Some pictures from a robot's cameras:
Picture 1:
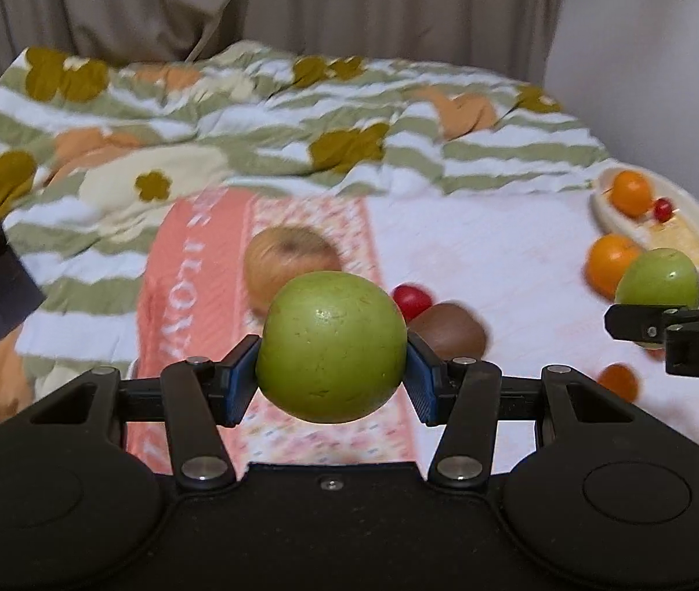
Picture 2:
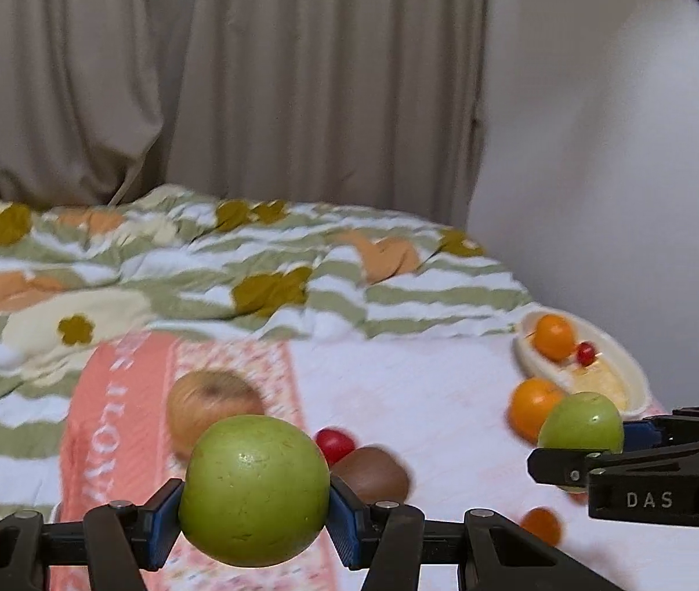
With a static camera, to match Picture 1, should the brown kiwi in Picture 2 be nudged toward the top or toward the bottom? toward the top
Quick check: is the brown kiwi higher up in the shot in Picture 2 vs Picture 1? no
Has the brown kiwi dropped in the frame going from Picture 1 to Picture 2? yes
